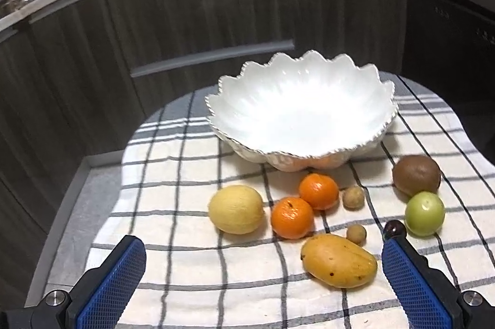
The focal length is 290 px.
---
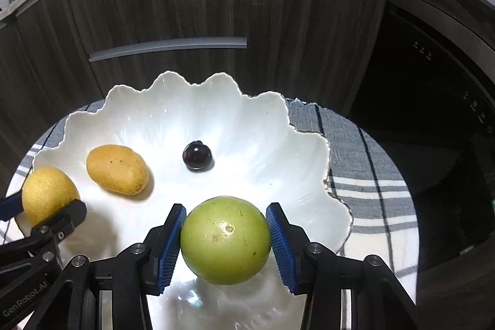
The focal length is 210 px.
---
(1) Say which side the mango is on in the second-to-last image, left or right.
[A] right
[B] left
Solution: A
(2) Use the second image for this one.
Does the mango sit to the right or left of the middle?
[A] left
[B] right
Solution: A
